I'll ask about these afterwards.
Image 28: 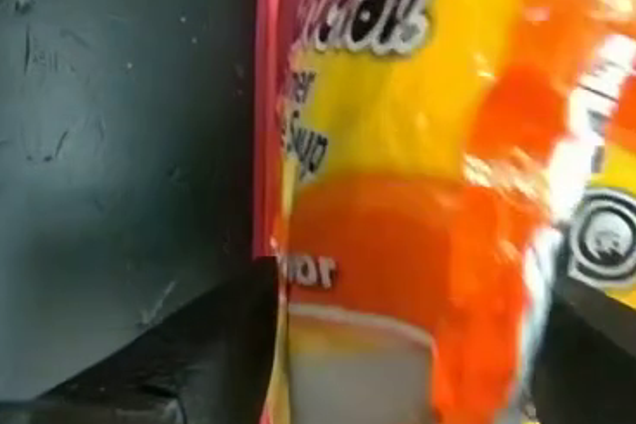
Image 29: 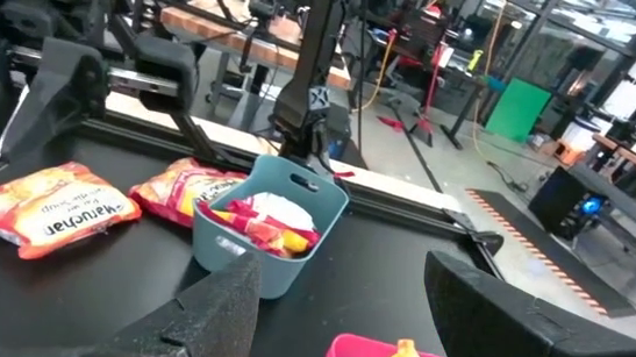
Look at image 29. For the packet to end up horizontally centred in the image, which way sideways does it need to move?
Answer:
right
